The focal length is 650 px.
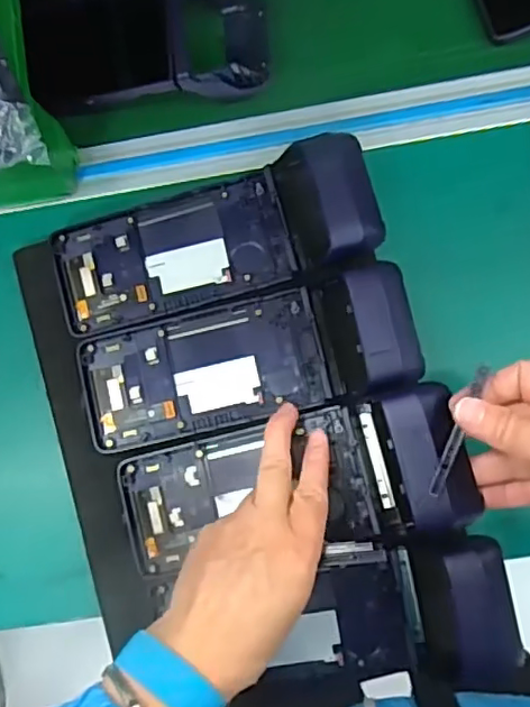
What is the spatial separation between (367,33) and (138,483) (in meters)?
0.40

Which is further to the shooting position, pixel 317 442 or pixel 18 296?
pixel 18 296

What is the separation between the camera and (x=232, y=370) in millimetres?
444

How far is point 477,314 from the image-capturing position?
0.45m

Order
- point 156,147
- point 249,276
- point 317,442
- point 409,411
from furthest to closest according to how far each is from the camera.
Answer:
point 156,147
point 249,276
point 317,442
point 409,411

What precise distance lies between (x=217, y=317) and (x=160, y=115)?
17.1cm

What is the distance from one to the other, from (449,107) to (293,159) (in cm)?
13.9

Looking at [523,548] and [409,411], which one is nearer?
[409,411]

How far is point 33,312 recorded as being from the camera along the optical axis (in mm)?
468

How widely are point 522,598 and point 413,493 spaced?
2.007 feet

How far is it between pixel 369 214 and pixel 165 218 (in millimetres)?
146

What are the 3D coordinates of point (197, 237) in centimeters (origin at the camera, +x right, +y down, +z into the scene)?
(-4.8, -8.2, 45.5)

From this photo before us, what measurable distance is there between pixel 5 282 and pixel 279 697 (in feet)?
1.13

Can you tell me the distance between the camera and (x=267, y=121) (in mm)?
509

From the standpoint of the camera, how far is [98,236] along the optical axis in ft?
1.51

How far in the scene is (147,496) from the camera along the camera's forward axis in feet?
1.43

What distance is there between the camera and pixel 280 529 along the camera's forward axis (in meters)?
0.35

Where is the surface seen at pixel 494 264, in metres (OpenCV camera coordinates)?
(0.160, -0.062, 0.452)

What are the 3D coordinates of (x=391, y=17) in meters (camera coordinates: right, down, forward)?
(0.104, -0.278, 0.529)

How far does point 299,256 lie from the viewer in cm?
44.3

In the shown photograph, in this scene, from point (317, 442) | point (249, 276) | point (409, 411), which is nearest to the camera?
point (409, 411)

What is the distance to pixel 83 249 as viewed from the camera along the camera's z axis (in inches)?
18.15

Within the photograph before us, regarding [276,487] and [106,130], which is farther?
[106,130]
